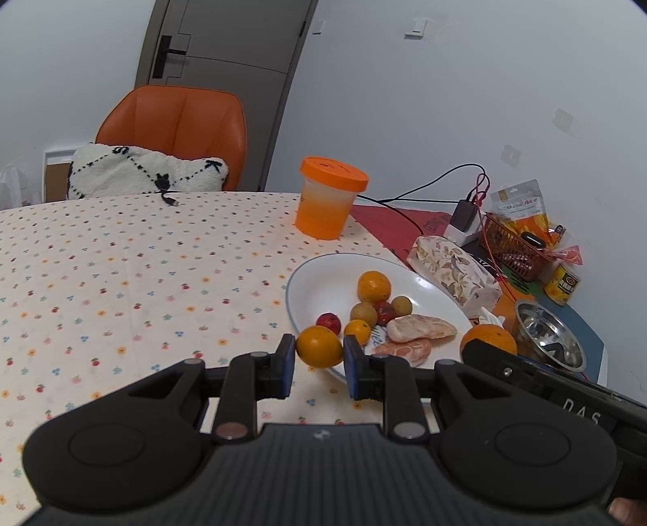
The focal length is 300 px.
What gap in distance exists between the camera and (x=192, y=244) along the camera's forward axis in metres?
0.352

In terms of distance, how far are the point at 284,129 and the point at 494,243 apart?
138.9 centimetres

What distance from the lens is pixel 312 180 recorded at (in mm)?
415

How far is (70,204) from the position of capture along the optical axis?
13.37 inches

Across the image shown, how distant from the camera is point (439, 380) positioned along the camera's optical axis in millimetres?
89

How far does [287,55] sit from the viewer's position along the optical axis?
1.448m

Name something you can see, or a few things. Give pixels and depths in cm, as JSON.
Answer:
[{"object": "white plate", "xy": [320, 283], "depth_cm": 32.0}, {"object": "small orange kumquat", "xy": [318, 346], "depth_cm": 14.5}, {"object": "orange chair", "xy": [177, 132], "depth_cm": 78.1}, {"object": "tissue pack", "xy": [454, 271], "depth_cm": 38.9}, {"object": "orange-lidded cup", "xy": [329, 197], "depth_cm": 42.4}]

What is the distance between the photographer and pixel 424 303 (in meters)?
0.345

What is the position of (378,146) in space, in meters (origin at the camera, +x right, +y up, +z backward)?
(0.218, 0.462, -1.125)

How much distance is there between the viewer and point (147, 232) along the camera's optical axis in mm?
343

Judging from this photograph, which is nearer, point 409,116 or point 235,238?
point 235,238

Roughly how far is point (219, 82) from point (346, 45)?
69.0cm

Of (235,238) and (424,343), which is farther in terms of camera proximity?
(235,238)

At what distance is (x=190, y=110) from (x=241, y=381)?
925 mm

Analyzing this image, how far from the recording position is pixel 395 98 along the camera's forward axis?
102.2 cm

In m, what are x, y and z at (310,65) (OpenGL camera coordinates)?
(-0.071, 1.089, -1.414)

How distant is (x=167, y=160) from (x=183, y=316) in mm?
643
